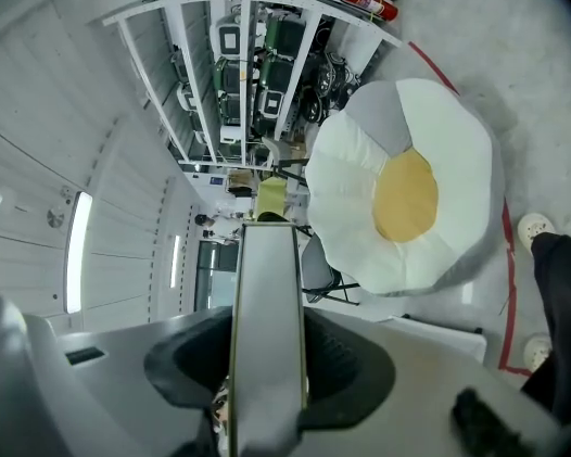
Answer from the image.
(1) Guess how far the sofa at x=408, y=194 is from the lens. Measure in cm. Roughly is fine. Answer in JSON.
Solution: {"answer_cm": 58}
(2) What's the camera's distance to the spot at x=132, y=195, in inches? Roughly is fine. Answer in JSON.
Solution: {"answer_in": 84}
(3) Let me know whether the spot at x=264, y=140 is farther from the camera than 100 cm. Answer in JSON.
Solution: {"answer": true}
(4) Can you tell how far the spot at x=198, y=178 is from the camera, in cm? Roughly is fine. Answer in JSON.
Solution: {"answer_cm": 541}
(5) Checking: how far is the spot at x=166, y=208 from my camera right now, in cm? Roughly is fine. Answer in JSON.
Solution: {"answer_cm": 319}
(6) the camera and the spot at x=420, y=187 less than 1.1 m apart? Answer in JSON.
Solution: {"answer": true}
